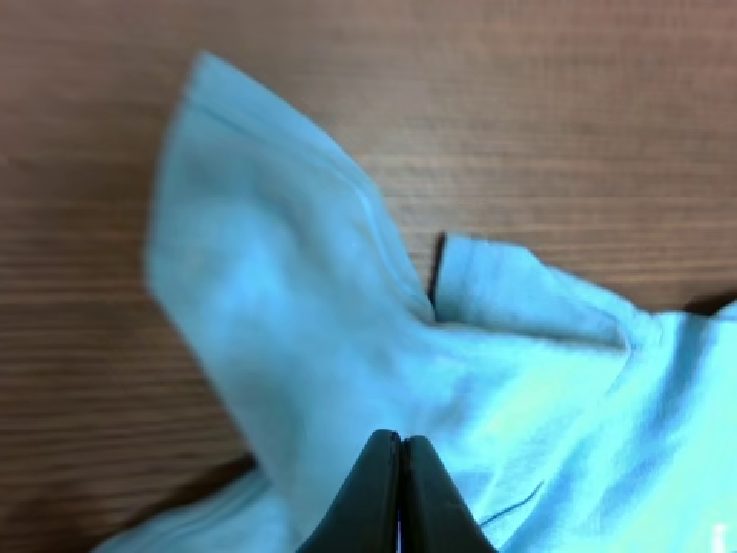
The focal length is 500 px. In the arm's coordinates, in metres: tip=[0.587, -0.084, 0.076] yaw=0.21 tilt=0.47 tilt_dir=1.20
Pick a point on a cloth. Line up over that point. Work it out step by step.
Cloth: at (641, 430)
Spot straight below the gripper: (339, 362)
Gap right in the picture ≈ 0.125 m
Gap up in the picture ≈ -0.036 m
Picture right, in the arm's axes = (cos(yaw), sin(yaw)) = (cos(0.21), sin(0.21)) = (0.978, 0.208)
Picture up, in the arm's axes = (-sin(yaw), cos(yaw)) = (-0.208, 0.978)
Move = gap right × picture right + gap up × picture up = 0.125 × (0.978, 0.208) + (-0.036) × (-0.208, 0.978) = (0.130, -0.009) m
New position = tip + move = (0.587, -0.084) + (0.130, -0.009) = (0.717, -0.093) m
Length of the move = √(0.130² + (-0.009)²) = 0.130 m
Lined up before moving (within 0.02 m)? 0.130 ≥ 0.02, so no
